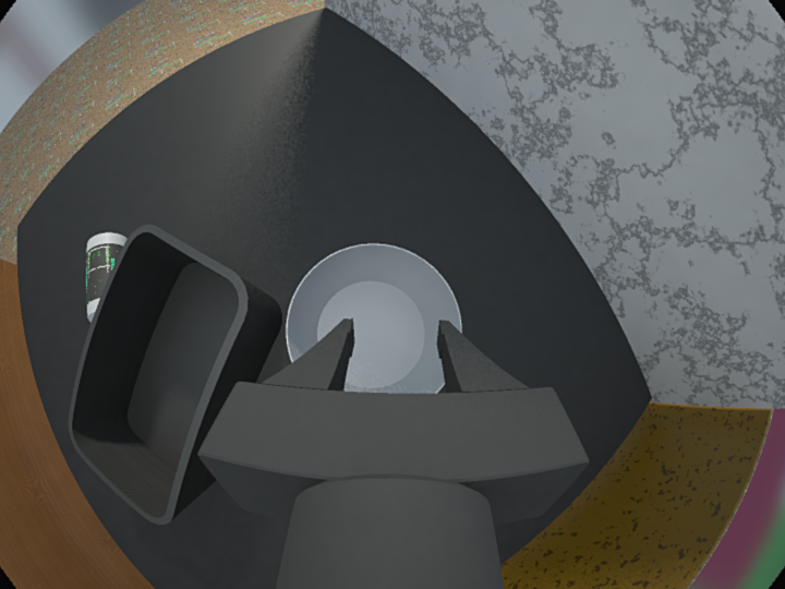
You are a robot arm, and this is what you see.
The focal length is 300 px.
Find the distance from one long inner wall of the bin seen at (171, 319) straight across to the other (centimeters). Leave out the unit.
14.7
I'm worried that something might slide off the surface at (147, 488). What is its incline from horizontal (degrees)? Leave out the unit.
90
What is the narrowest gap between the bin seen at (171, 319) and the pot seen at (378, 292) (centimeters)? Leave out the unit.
2.4
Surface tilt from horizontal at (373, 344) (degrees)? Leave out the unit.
0
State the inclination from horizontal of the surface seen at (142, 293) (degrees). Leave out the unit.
90
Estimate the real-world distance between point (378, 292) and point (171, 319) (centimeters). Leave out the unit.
26.1
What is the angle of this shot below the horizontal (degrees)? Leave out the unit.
77
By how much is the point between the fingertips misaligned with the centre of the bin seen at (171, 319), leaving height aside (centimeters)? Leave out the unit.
23.4
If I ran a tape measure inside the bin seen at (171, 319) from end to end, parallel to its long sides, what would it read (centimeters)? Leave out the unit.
25.1
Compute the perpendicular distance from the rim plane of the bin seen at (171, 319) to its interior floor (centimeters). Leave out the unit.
10.5
